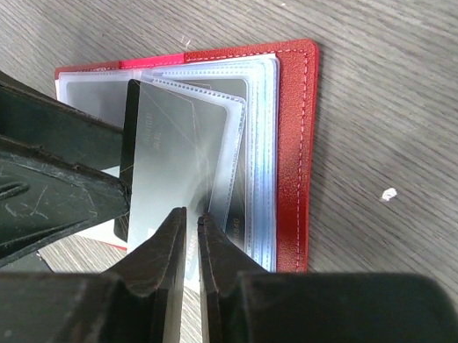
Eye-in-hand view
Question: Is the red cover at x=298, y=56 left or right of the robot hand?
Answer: right

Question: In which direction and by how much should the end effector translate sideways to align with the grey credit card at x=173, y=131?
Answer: 0.8 centimeters to the left

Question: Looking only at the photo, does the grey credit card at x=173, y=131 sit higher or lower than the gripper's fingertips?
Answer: higher

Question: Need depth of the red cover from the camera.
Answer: 12.1 centimeters

